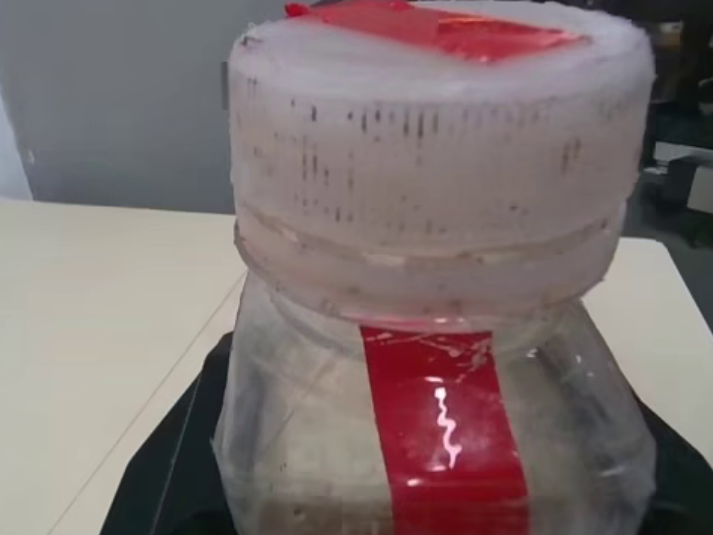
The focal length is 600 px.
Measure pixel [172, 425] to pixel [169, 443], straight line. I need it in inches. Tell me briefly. Around 0.1 in, point to point.
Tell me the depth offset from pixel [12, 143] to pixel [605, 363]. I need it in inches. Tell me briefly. -27.6 in, approximately.
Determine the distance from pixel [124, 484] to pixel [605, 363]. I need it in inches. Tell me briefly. 2.2 in or so.
